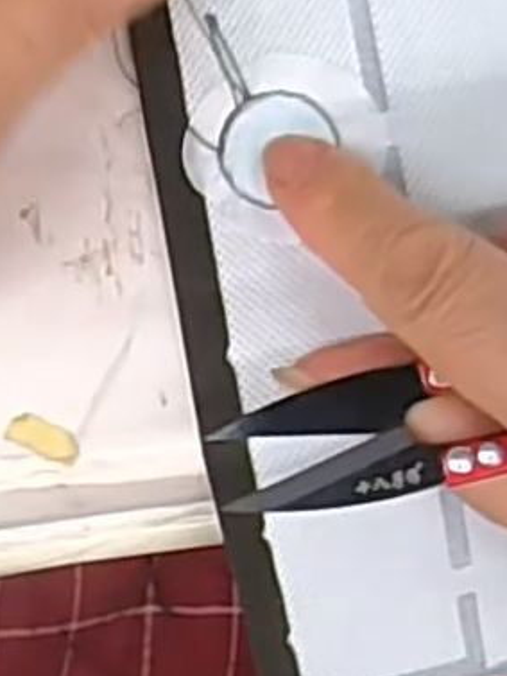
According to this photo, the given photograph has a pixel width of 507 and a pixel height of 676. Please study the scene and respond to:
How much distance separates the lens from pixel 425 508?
22.7 cm

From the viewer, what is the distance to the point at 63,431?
226mm

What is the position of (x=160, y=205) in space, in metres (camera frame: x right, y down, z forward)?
(-0.018, -0.025, 0.227)

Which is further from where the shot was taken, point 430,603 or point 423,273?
point 430,603

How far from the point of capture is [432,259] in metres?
0.189

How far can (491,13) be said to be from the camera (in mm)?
224

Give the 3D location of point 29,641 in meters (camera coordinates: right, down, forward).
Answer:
(-0.086, 0.117, 0.458)

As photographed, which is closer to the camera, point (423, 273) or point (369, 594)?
point (423, 273)

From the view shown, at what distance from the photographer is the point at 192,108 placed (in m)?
0.227

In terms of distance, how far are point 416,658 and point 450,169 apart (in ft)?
0.325

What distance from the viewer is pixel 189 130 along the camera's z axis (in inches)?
8.91

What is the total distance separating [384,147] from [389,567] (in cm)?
8.2

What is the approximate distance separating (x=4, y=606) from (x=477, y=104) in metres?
0.317

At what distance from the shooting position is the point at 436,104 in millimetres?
224

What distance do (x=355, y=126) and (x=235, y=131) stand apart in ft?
0.075

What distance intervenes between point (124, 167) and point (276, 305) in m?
0.040

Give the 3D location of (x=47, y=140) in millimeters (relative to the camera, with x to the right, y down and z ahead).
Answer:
(-40, -38, 232)

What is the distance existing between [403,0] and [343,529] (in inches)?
4.02

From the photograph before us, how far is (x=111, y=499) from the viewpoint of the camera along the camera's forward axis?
0.229 meters

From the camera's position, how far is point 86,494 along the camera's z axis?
229 millimetres
